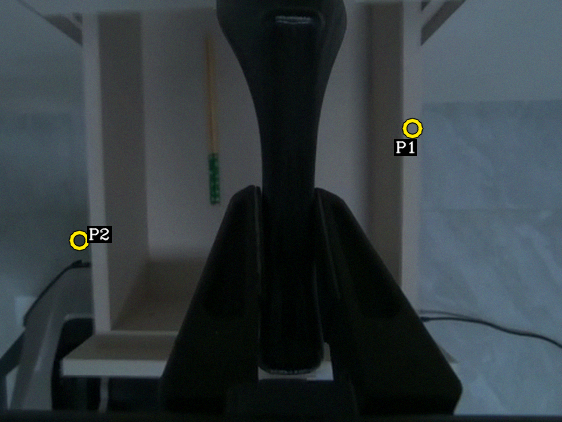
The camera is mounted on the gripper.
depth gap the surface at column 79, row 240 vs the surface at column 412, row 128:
557 mm
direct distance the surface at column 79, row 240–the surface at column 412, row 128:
897 mm
